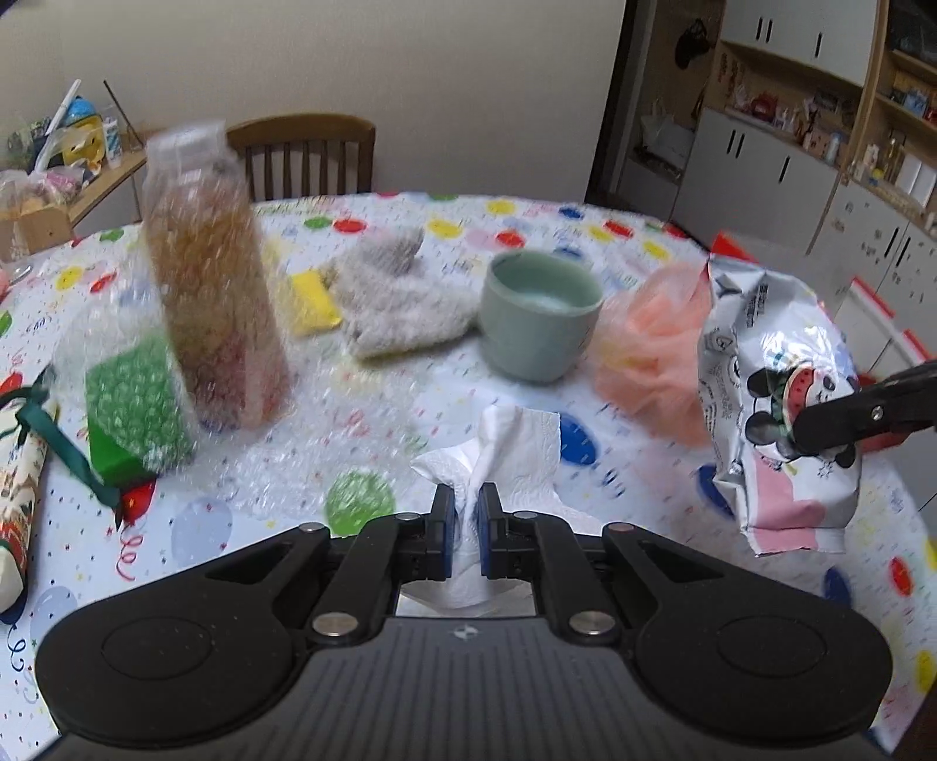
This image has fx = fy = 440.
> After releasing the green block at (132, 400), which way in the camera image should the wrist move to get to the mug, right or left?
Right.
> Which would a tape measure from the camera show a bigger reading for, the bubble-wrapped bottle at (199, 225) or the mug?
The mug.
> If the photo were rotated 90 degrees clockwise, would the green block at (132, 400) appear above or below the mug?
Above.
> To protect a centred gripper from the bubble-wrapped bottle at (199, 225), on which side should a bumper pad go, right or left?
Left.
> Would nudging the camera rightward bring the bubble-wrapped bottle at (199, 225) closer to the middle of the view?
No.
